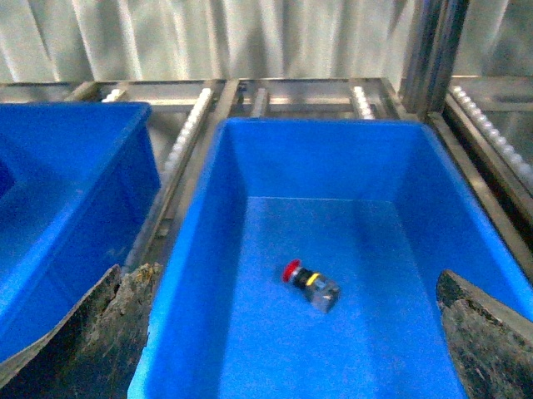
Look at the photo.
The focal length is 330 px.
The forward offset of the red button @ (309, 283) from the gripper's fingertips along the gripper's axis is 26.8 centimeters.
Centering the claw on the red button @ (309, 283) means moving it 5.0 centimeters right and 25.8 centimeters down.
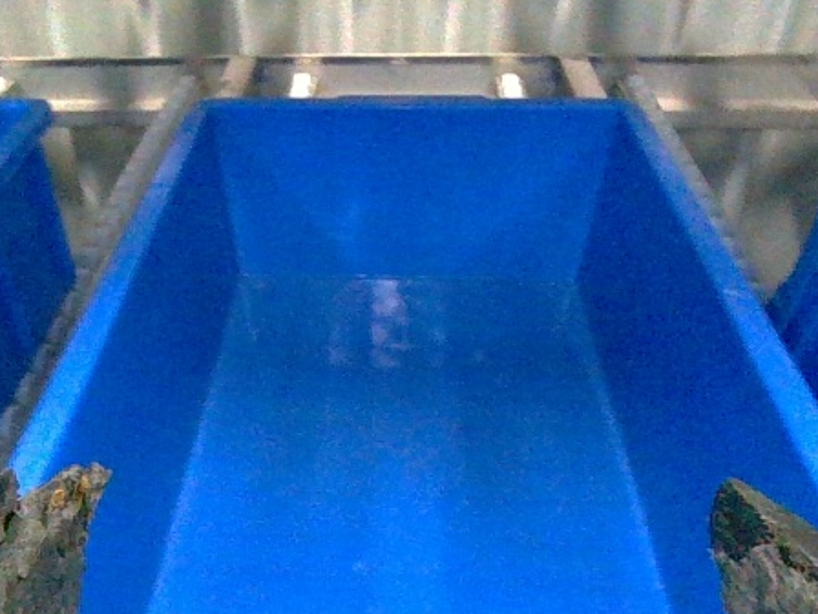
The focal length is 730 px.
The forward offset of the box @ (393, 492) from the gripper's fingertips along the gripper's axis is 31.6 centimeters.
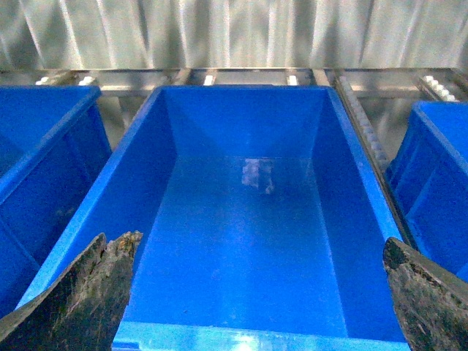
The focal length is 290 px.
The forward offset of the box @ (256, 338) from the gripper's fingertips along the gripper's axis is 5.5 centimeters.
